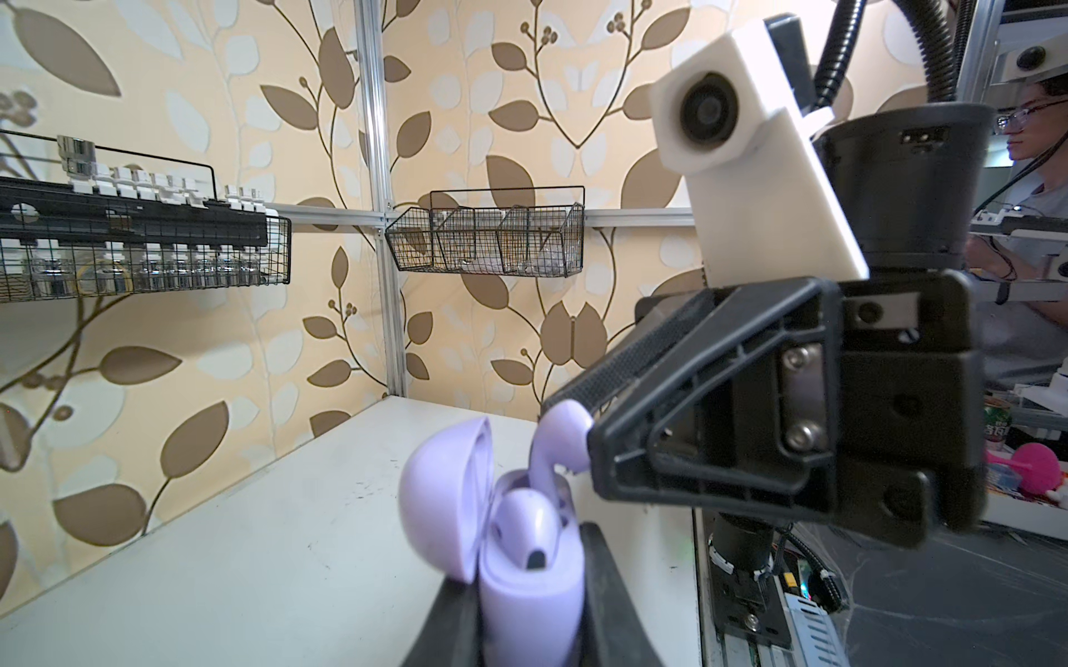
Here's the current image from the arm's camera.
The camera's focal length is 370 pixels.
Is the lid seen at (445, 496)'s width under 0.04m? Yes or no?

yes

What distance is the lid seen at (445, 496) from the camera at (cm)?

7.4cm

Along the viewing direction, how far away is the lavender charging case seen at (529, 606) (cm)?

6.5cm

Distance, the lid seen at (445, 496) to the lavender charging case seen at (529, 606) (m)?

0.024m

